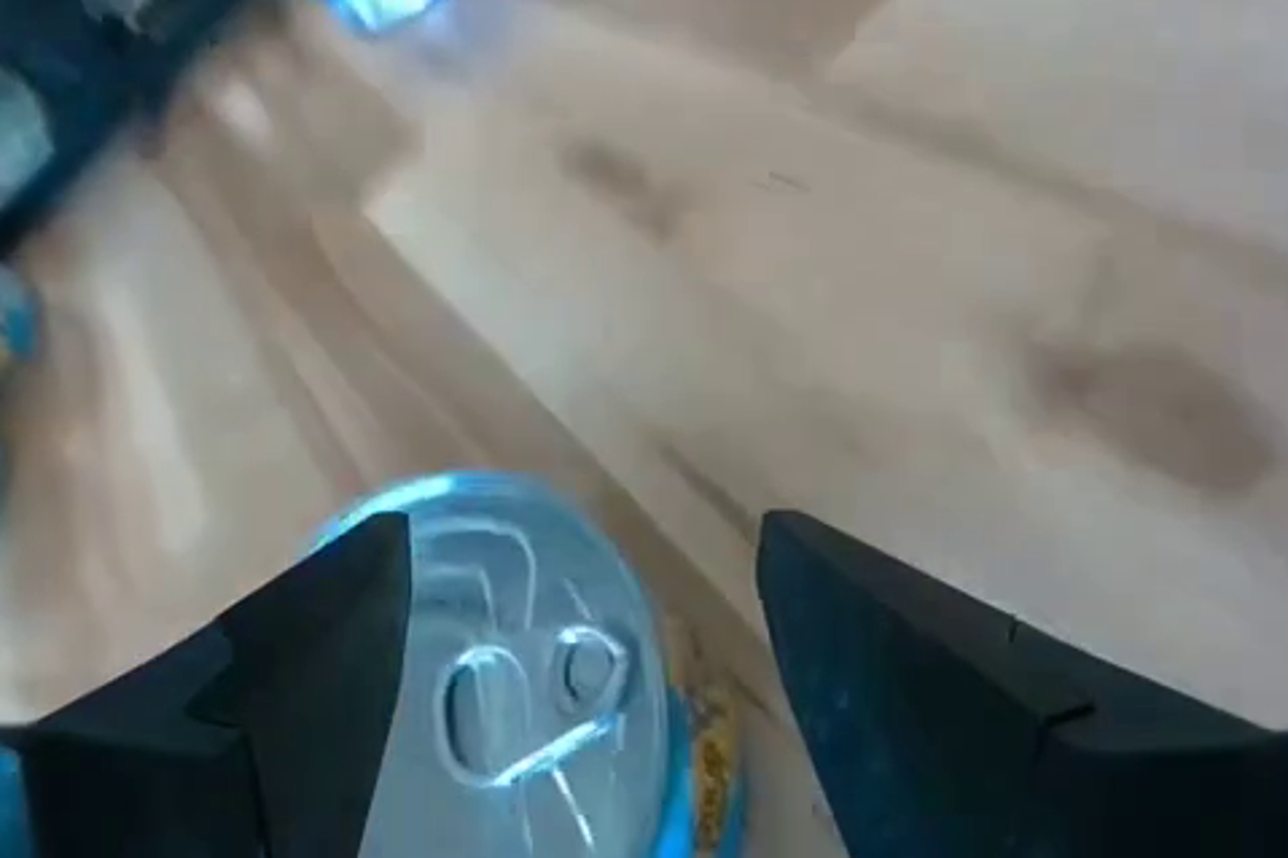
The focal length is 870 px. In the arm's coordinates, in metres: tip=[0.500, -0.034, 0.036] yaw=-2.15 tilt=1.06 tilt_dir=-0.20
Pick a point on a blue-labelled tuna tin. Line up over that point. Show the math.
Blue-labelled tuna tin: at (560, 773)
Spot straight below the gripper: (670, 606)
Offset right in the image: about -0.021 m
Offset up in the image: about -0.020 m
Image right, in the arm's axes = (cos(yaw), sin(yaw)) = (cos(-2.15), sin(-2.15)) = (-0.547, -0.837)
Image up, in the arm's axes = (-sin(yaw), cos(yaw)) = (0.837, -0.547)
Move = offset right * image right + offset up * image up = -0.021 * (-0.547, -0.837) + (-0.020) * (0.837, -0.547) = (-0.005, 0.029) m
Target = tip + move = (0.500, -0.034) + (-0.005, 0.029) = (0.495, -0.005) m
Distance to move = sqrt((-0.005)^2 + 0.029^2) = 0.029 m
Lined up before moving (within 0.02 m)? 0.029 >= 0.02, so no
